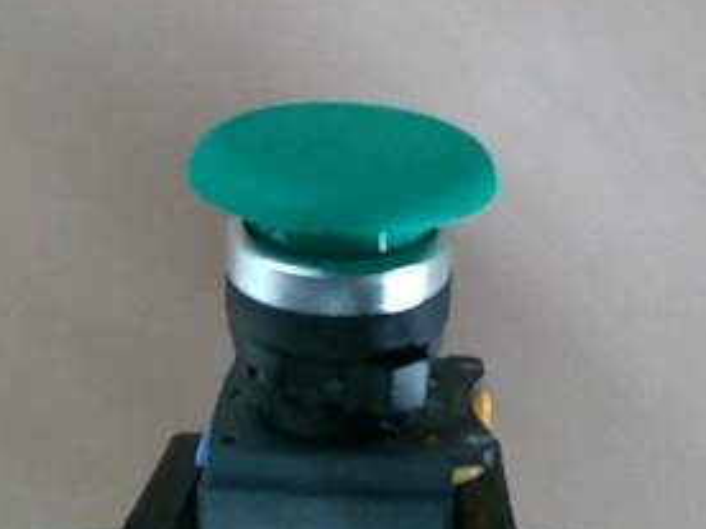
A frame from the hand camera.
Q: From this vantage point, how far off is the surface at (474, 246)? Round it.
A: 34 centimetres
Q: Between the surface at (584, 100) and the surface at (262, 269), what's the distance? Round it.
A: 23 centimetres
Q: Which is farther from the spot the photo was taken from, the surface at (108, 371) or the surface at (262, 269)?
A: the surface at (108, 371)
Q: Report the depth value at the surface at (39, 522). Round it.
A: 36 centimetres
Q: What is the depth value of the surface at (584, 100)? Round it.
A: 33 centimetres
